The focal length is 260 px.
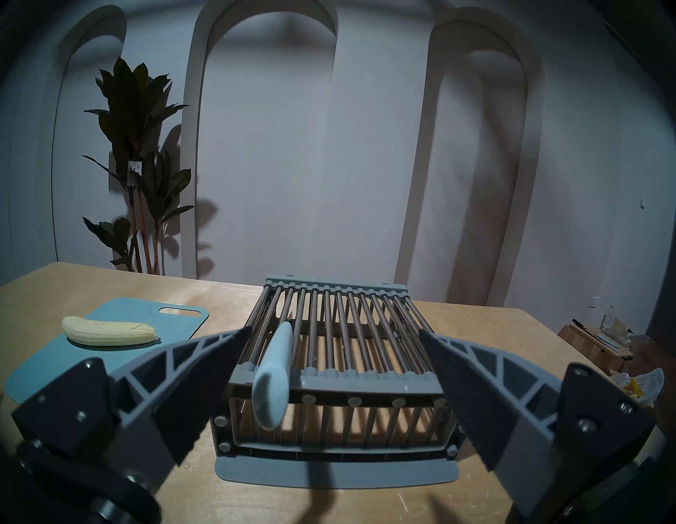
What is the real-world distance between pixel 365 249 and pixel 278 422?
55.39 inches

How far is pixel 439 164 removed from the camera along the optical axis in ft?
5.140

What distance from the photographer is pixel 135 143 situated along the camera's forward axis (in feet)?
3.778

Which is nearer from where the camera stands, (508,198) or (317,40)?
(317,40)

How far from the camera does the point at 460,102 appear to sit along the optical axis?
1.464 metres

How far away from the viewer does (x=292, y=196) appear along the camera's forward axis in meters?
1.593

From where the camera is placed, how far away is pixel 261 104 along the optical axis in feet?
4.726

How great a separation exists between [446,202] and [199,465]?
1.764 m

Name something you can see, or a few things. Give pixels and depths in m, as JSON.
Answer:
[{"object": "knife", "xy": [273, 380], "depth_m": 0.127}]

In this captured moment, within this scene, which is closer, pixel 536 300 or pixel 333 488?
pixel 333 488

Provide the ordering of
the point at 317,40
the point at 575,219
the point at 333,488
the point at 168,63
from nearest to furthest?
the point at 333,488, the point at 168,63, the point at 317,40, the point at 575,219

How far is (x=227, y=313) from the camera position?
1.404 feet

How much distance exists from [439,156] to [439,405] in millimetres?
1677

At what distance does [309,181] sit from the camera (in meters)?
1.572

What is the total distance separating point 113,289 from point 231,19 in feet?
5.768

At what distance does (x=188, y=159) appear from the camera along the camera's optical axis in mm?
1414

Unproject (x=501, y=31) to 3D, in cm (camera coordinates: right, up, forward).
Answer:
(107.9, 149.7, 127.1)

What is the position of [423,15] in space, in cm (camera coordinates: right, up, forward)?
(49.3, 136.0, 115.9)
